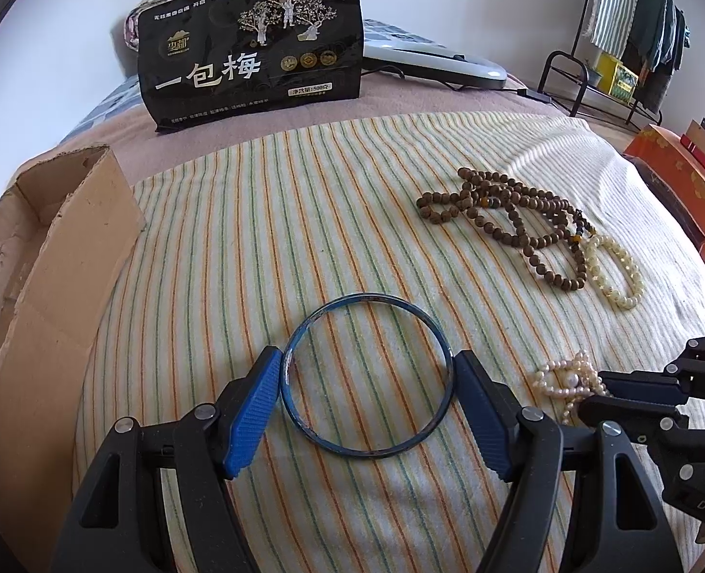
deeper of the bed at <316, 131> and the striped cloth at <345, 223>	The bed.
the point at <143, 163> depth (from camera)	8.3 inches.
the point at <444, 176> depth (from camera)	7.4 inches.
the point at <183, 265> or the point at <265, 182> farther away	The point at <265, 182>.
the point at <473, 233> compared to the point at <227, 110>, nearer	The point at <473, 233>.
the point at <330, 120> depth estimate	9.5 inches.
